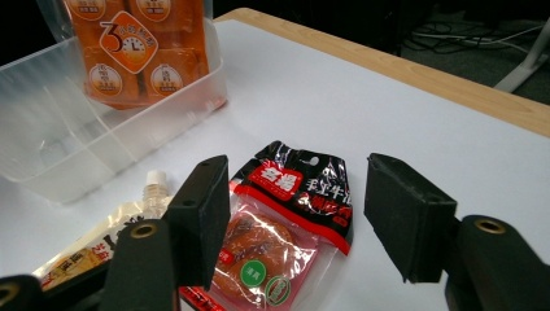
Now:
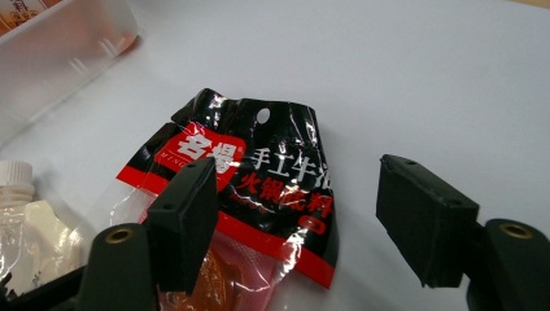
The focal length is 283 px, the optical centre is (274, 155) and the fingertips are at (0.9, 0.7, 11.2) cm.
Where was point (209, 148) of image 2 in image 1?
[279, 176]
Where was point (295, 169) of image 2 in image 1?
[331, 192]
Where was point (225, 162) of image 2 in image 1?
[289, 185]
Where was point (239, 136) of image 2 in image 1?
[298, 171]
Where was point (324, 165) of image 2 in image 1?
[348, 191]
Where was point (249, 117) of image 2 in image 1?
[305, 160]
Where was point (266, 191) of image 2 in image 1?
[314, 202]
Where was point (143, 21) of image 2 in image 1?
[230, 90]
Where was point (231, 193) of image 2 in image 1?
[295, 202]
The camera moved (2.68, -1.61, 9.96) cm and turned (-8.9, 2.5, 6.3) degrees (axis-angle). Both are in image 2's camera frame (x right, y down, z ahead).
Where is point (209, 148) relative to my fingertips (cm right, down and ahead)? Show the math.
In image 1: (279, 176)
Lens distortion: small
Corrected for the turn = (279, 176) rotated by (8.9, -2.5, -6.3) degrees = (267, 132)
Parallax in x = 267 - 209 = 58 px
Pixels from centre = 267 - 274 = -7 px
Depth = (focal length * move right - pixels from centre * move ahead) / parallax = (283 * 2.68 - (-7) * 9.96) / 58 = (758.44 - (-69.72)) / 58 = 828.16 / 58 = 14.3 cm
Right of the camera = (x - centre x) * depth / focal length = (209 - 274) * 14.3 / 283 = -3.3 cm
Down from the camera = (y - centre y) * depth / focal length = (148 - 155) * 14.3 / 283 = -0.4 cm
From the fingertips = (right, down, depth) - fingertips = (-3.3, -0.4, 14.3) - (0.9, 0.7, 11.2) = (-4.2, -1.1, 3.1) cm
Would the fingertips close on that exact spot? no
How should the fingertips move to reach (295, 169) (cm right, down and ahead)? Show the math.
In image 1: (331, 192)
Lens distortion: small
Corrected for the turn = (331, 192) rotated by (8.9, -2.5, -6.3) degrees = (319, 142)
Parallax in y = 142 - 169 = -27 px
Pixels from centre = 142 - 155 = -13 px
Depth = (focal length * move down - pixels from centre * move ahead) / parallax = (283 * (-1.61) - (-13) * 9.96) / (-27) = (-455.63 - (-129.48)) / (-27) = -326.15 / (-27) = 12.1 cm
Right of the camera = (x - centre x) * depth / focal length = (295 - 274) * 12.1 / 283 = 0.9 cm
Down from the camera = (y - centre y) * depth / focal length = (169 - 155) * 12.1 / 283 = 0.6 cm
From the fingertips = (right, down, depth) - fingertips = (0.9, 0.6, 12.1) - (0.9, 0.7, 11.2) = (0.0, -0.1, 0.9) cm
Would the fingertips close on that exact spot? maybe
